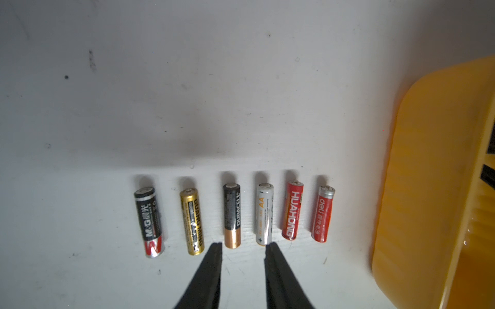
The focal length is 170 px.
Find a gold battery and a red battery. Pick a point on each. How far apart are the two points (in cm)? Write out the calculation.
Gold battery: pixel (189, 201), depth ≈ 12.7 cm
Red battery: pixel (294, 186), depth ≈ 14.4 cm
Offset in the image plane ≈ 8.2 cm
Depth offset = 14.4 − 12.7 = 1.7 cm
Straight-line distance = √(offset in the image plane² + depth offset²) = √(8.2² + 1.7²) = 8.4 cm
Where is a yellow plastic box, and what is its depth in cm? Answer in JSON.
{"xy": [434, 263], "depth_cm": 12.8}
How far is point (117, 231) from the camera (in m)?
0.13
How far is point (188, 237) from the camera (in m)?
0.13
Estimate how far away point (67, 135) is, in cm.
11.5
